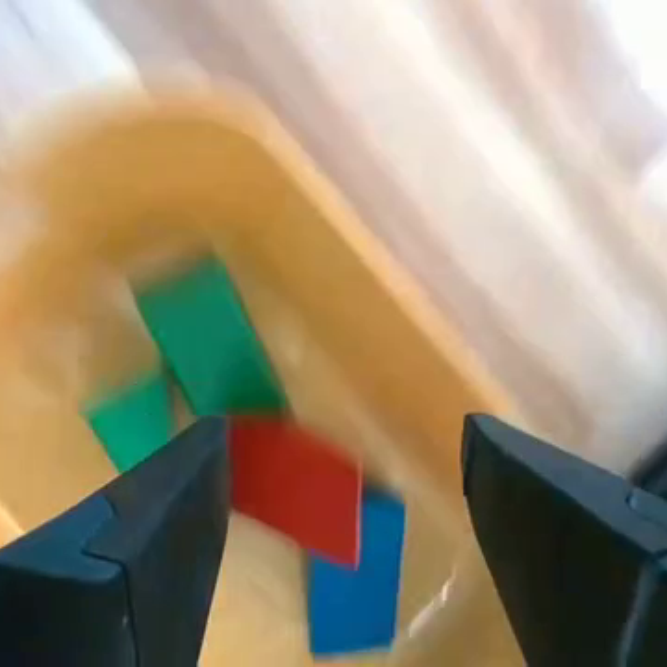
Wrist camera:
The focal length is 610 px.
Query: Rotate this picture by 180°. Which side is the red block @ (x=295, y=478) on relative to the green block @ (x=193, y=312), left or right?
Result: Left.
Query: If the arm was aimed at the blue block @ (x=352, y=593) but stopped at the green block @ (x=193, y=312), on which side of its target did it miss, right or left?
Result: Left.
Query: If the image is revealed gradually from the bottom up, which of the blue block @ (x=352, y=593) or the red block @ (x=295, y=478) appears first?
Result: The blue block.
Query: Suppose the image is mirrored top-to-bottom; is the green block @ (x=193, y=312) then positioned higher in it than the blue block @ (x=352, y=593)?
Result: No.
